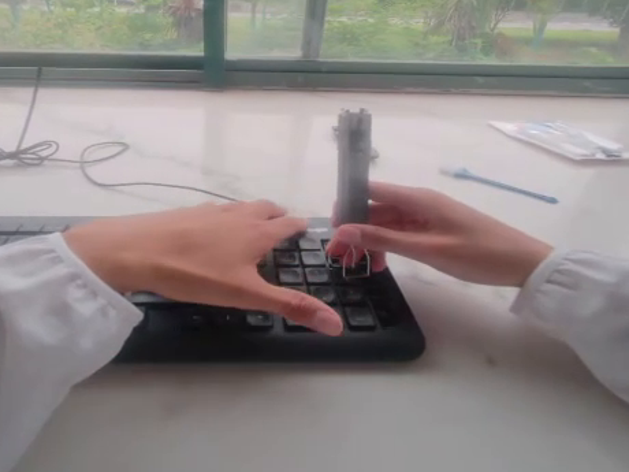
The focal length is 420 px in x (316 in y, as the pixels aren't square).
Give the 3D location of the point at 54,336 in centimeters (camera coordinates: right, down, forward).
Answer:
(-10.8, 5.5, 18.5)

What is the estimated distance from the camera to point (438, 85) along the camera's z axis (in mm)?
845

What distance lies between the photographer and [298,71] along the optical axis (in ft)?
2.481

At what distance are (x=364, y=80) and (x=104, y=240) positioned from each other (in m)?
0.748

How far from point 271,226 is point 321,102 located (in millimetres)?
578

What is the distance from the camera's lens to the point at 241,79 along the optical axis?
752 mm

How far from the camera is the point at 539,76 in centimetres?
84.2

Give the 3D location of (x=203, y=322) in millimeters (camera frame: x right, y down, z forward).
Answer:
(-69, 68, 284)

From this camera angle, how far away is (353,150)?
0.294 m

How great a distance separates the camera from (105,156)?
47.1cm

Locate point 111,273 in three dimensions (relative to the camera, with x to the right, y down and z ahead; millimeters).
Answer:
(-98, 25, 209)

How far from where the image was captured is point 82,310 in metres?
0.195

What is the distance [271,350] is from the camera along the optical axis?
0.282 meters

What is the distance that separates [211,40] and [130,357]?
2.253 ft

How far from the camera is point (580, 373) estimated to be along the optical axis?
0.313m
